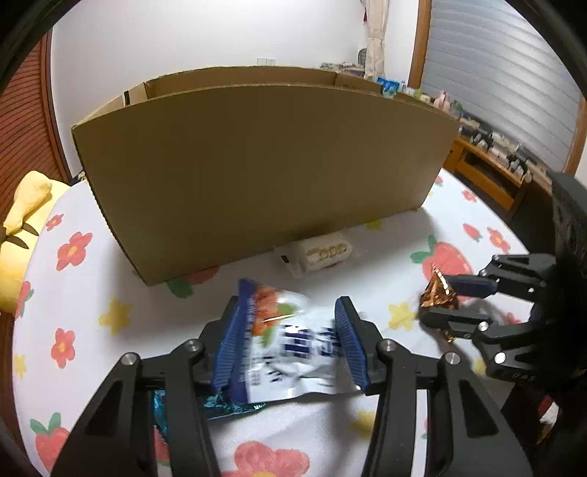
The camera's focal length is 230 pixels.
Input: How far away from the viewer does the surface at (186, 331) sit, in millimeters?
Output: Its depth is about 122 millimeters.
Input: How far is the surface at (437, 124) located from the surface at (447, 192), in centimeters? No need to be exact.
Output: roughly 19 centimeters
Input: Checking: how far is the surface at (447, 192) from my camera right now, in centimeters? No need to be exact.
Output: That's 29 centimeters.
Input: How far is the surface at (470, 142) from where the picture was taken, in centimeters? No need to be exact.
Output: It's 92 centimeters away.
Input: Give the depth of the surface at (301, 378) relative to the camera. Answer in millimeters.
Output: Somewhere near 102 millimeters.
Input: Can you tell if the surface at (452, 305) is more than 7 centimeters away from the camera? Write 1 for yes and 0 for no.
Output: 1
